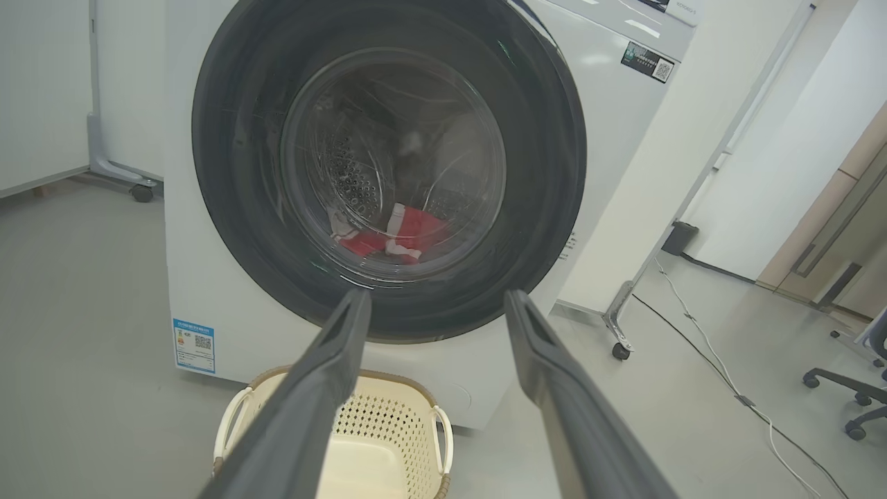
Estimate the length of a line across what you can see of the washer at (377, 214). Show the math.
Real size ≈ 59.7 cm
Edges: (165, 214), (601, 214)
Size in pixels = 601 - 165 = 436 px
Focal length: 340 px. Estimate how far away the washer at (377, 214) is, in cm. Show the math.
Distance from the camera = focal length × real size / size in pixels = 340 × 59.7 / 436 = 46.6 cm
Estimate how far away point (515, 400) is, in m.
0.81
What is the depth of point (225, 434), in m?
0.39
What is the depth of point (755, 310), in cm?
229.2
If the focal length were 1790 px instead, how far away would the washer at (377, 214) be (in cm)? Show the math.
Distance from the camera = focal length × real size / size in pixels = 1790 × 59.7 / 436 = 245.1 cm
